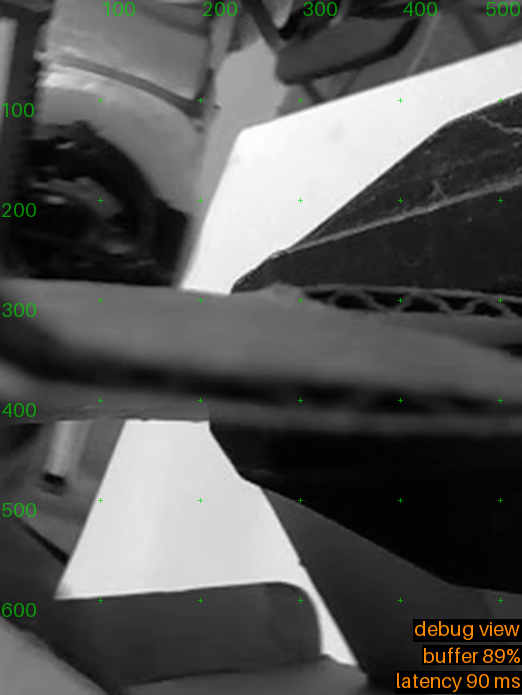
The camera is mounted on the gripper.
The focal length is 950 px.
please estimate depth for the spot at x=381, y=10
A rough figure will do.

375 mm

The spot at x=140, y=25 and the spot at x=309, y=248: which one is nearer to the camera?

the spot at x=309, y=248

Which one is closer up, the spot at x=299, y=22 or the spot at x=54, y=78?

the spot at x=54, y=78

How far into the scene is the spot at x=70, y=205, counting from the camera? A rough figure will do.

216 mm

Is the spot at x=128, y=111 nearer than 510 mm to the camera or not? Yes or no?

yes

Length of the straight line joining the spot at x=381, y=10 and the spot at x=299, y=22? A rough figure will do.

50 mm

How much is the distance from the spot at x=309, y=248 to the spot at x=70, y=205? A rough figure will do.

146 mm

